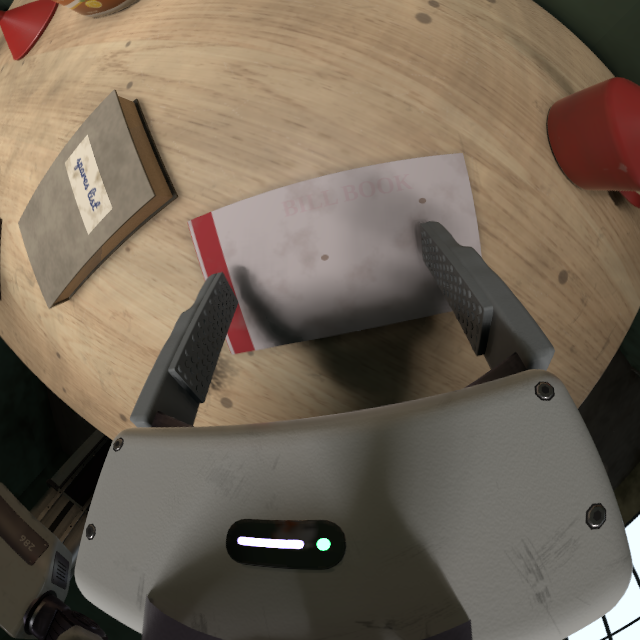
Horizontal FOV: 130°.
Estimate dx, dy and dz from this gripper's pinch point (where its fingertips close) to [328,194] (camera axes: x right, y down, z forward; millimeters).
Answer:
(4, -44, 9)

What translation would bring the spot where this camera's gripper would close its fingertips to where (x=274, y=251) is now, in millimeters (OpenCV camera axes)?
(-29, -13, 24)

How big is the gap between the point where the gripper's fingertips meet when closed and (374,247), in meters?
0.04

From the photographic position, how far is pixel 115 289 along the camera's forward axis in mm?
204

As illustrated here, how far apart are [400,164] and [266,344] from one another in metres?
0.14

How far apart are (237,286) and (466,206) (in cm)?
15.3

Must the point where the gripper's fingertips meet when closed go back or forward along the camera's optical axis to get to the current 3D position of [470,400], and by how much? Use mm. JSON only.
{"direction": "back", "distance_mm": 101}

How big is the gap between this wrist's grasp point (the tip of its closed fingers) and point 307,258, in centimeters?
2.6

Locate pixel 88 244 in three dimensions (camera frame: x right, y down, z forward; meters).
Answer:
(-0.178, -0.058, 0.160)

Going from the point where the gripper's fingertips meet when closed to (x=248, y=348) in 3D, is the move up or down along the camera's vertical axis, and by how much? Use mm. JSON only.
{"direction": "down", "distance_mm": 49}

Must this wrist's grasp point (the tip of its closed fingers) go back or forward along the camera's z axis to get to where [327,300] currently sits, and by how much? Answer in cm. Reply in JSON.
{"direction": "forward", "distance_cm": 3.1}

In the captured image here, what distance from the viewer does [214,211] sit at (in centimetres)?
16.1

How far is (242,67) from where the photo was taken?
0.448 ft

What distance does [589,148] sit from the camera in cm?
9.5

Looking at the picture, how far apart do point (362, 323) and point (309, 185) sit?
91mm

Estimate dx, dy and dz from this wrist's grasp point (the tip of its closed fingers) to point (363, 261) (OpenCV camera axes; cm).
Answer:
(2.5, -0.6, 2.1)

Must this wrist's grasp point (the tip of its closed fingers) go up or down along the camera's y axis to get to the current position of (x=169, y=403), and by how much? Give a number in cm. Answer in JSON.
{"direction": "down", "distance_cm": 5.9}

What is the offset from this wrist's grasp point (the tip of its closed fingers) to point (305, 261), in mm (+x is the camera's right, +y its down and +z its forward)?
(-10, -6, 24)

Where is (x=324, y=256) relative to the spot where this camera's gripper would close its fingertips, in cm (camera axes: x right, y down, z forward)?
(0.2, -0.9, 2.2)

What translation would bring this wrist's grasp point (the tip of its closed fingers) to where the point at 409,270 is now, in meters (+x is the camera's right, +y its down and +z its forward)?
(0.053, -0.001, 0.020)
